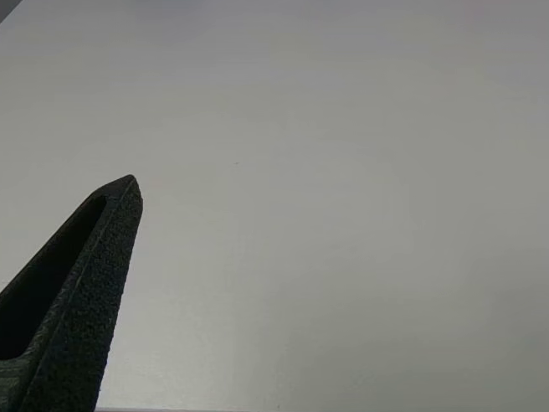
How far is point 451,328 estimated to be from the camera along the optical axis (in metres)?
0.262

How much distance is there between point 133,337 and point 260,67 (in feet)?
0.777

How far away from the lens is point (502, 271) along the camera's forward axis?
0.924ft

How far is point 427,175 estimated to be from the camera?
1.095 feet

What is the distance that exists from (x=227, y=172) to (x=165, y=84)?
0.368ft

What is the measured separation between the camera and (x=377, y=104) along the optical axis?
0.384 meters

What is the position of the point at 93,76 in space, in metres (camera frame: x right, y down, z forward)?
(-0.140, -0.101, 0.434)

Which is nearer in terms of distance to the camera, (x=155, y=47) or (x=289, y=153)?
(x=289, y=153)

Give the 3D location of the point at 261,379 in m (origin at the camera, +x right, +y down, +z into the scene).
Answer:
(-0.006, 0.081, 0.254)

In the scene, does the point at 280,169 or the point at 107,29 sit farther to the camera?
the point at 107,29

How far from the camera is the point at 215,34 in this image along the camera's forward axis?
458 mm

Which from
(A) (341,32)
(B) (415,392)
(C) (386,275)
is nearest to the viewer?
(B) (415,392)

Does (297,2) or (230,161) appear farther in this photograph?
(297,2)

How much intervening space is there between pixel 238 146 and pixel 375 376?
18.2cm

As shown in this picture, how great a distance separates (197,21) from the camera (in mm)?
473

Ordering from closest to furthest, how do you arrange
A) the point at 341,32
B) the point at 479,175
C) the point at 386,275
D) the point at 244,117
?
the point at 386,275 → the point at 479,175 → the point at 244,117 → the point at 341,32

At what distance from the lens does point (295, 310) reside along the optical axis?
0.277 metres

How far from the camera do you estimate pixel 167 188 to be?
1.130 feet

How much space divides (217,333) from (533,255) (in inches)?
6.91

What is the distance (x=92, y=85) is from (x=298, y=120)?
167mm

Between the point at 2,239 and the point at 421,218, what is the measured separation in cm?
24.5

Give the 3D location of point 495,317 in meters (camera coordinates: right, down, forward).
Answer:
(0.111, 0.056, 0.263)

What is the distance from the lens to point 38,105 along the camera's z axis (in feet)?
1.364
